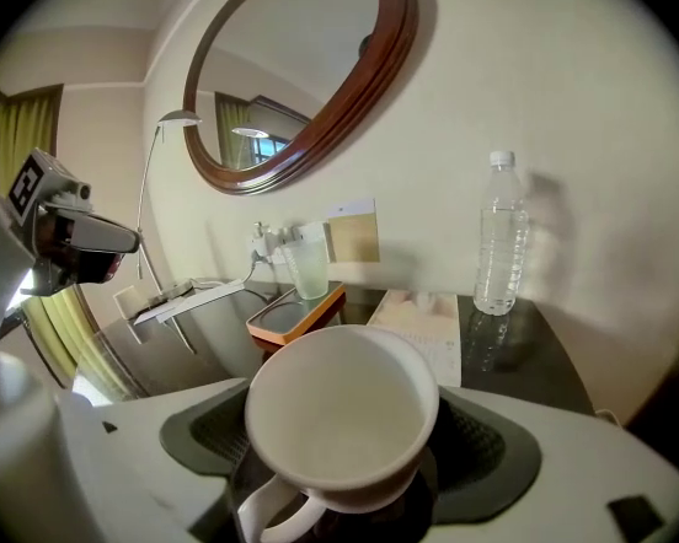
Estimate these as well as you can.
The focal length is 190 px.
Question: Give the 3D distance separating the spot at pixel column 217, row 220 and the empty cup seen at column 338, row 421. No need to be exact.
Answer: Roughly 71 cm

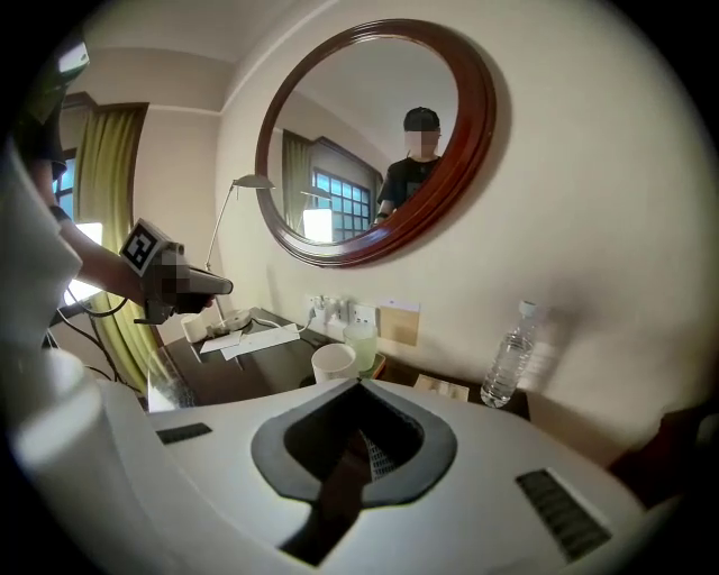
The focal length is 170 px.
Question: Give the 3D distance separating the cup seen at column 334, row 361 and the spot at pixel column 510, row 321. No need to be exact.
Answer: Roughly 36 cm

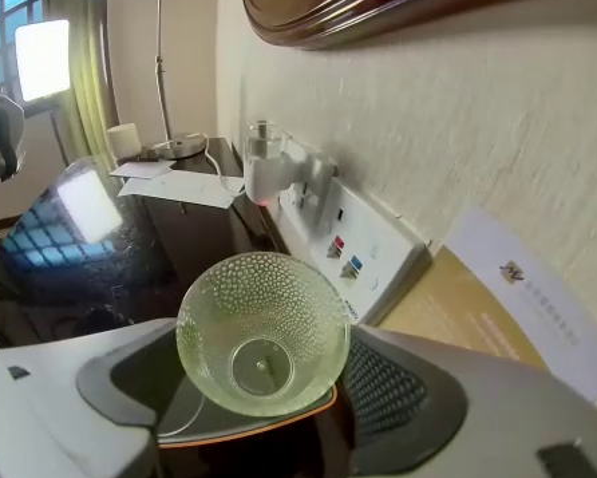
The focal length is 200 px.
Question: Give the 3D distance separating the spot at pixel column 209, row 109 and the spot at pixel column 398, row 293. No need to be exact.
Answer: Roughly 132 cm

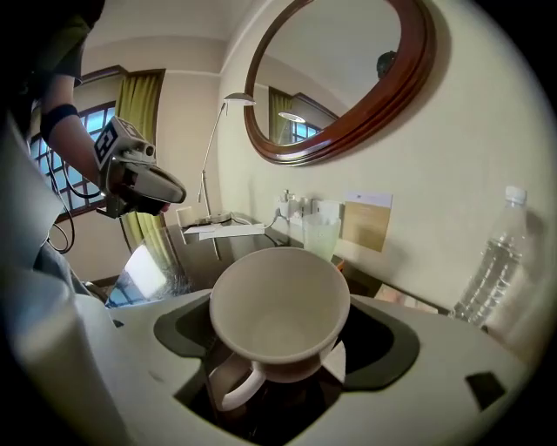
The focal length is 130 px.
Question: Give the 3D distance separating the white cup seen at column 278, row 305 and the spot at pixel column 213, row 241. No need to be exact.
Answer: Roughly 41 cm

